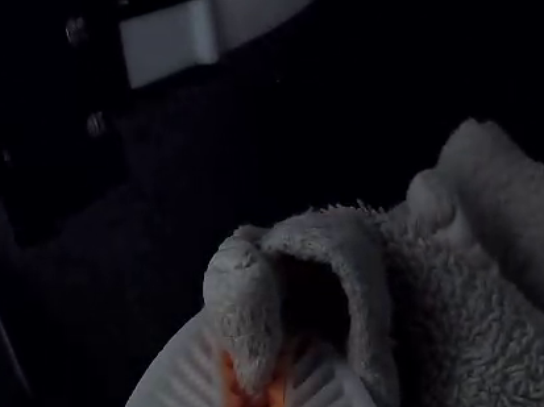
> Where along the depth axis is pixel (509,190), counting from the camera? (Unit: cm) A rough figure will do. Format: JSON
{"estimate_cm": 17}
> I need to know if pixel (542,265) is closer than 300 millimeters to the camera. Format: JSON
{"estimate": true}
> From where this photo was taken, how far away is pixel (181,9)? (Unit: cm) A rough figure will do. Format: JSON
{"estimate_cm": 14}
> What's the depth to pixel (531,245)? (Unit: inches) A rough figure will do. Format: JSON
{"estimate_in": 7}
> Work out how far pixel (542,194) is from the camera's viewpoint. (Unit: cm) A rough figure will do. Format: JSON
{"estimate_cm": 17}
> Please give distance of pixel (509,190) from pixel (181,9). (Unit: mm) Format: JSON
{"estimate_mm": 91}
